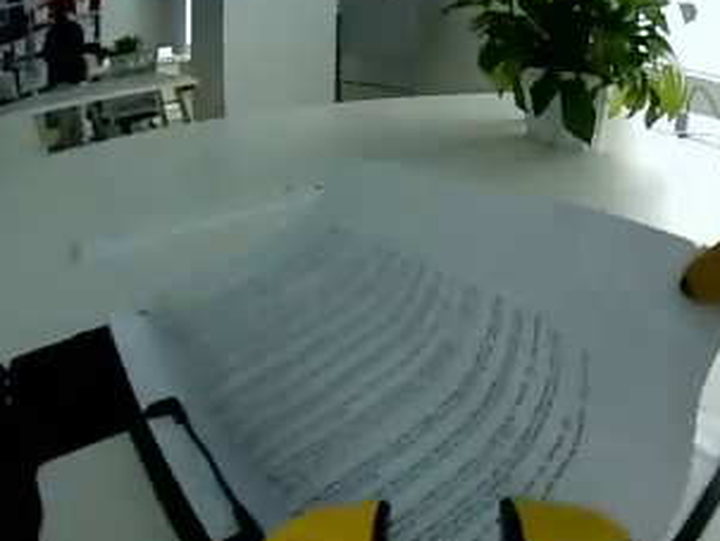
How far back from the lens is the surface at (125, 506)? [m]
0.179 m
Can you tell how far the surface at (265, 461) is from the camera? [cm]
19.8 cm
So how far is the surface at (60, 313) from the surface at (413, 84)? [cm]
322.5 cm
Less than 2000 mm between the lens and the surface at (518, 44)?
Yes
